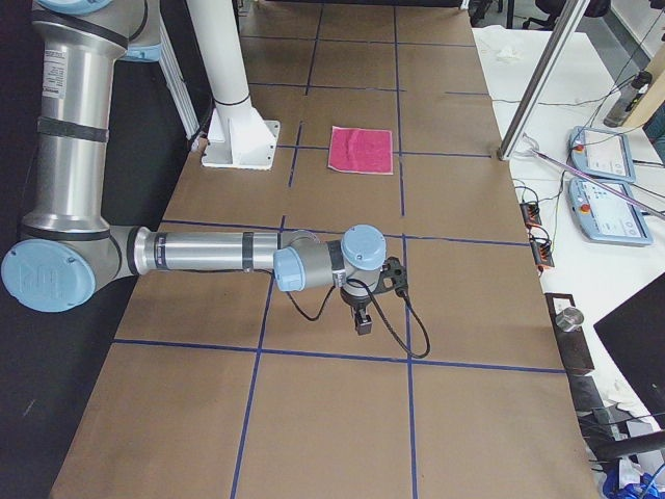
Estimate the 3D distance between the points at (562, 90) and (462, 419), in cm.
170.3
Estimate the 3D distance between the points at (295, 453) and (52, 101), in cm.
82.6
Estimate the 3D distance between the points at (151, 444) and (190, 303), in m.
0.363
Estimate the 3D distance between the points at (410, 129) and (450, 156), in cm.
20.8
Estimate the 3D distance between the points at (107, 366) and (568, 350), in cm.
123.6
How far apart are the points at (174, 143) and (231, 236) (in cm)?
96.4
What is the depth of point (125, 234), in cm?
71.3
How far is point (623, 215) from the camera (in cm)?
141.2
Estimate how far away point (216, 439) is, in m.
0.900
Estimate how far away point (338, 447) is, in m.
0.889
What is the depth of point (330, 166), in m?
1.411
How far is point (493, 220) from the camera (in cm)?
127.3
